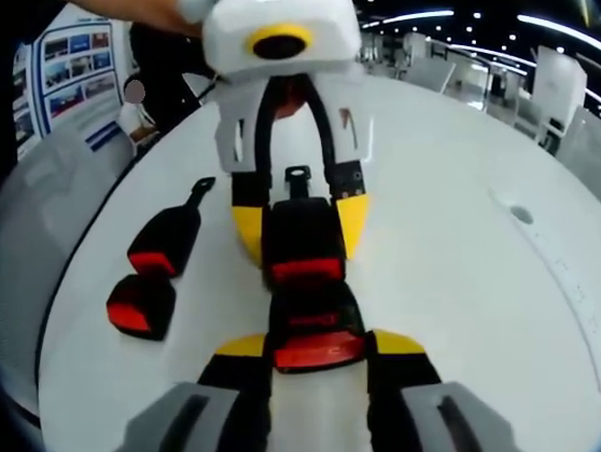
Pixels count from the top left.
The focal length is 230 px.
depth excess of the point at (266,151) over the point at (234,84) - 0.03 m
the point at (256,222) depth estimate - 0.14 m
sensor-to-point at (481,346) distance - 0.10 m
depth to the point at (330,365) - 0.10 m
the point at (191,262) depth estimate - 0.17 m
